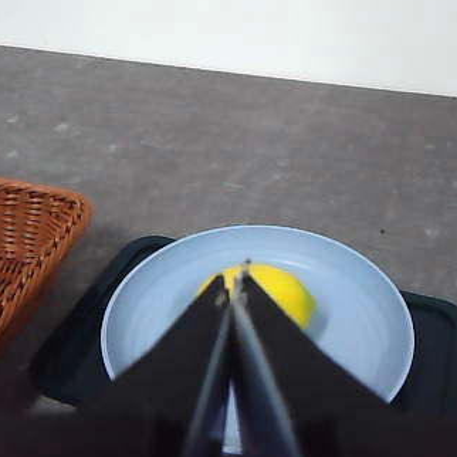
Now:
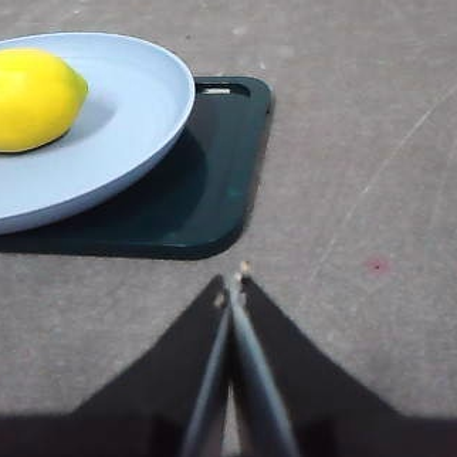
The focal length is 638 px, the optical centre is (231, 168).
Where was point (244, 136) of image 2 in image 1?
[451, 376]
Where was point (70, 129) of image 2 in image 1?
hidden
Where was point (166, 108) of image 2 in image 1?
[381, 337]
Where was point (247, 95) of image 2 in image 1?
[451, 326]
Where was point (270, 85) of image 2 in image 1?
out of view
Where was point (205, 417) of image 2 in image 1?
on the gripper
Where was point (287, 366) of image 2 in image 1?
on the gripper
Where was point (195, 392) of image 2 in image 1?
on the gripper
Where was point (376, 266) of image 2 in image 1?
out of view
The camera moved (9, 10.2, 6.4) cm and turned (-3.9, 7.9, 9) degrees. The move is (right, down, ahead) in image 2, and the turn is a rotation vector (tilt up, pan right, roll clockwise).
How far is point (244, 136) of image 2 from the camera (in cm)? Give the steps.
Same point in image 1: (451, 376)
Lens distortion: small
Corrected for the turn = (451, 376) rotated by (3.9, -7.9, -9) degrees = (378, 294)
Disparity in y = 294 - 136 = 158 px
Pixels from centre = 294 - 168 = 126 px
Depth = (focal length · move down - pixels from centre · move ahead) / disparity = (638 · 10.2 - 126 · 6.4) / 158 = (6507.6 - 806.4) / 158 = 5701.2 / 158 = 36.1 cm
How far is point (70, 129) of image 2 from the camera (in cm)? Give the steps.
Same point in image 1: hidden, so can't triangulate
Estimated depth ≈ 37.7 cm
